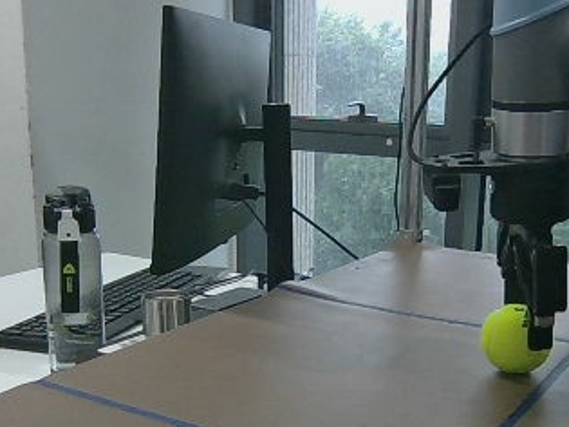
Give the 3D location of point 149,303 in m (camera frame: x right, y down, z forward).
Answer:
(-0.160, 0.106, 0.999)

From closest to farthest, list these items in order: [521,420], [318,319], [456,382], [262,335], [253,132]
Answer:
[521,420] < [456,382] < [262,335] < [318,319] < [253,132]

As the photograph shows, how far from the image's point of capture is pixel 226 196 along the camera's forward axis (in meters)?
1.24

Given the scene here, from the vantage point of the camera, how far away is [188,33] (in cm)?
104.1

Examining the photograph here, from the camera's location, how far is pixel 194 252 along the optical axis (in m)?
1.13

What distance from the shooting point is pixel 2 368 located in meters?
1.09

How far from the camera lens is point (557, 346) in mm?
876

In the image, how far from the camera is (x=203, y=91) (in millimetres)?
1106

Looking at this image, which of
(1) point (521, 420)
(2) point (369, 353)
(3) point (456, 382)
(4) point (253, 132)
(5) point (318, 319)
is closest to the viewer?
(1) point (521, 420)

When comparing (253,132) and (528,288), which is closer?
(528,288)

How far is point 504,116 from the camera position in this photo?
0.69 meters

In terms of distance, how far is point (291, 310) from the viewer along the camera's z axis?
100.6 centimetres

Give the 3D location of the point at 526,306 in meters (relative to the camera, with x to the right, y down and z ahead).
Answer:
(0.221, 0.084, 0.751)

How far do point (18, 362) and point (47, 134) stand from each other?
1393 millimetres

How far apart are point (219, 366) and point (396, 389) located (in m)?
0.17

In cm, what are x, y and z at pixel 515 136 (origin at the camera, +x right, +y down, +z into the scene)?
(18.8, -6.2, 68.4)

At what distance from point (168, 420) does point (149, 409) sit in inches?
1.15

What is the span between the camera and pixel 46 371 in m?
1.08

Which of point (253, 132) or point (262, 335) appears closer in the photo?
point (262, 335)

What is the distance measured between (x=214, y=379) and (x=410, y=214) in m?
0.68

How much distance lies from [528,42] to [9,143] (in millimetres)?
1977

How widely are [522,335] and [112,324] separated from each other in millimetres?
654

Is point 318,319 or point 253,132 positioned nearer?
point 318,319
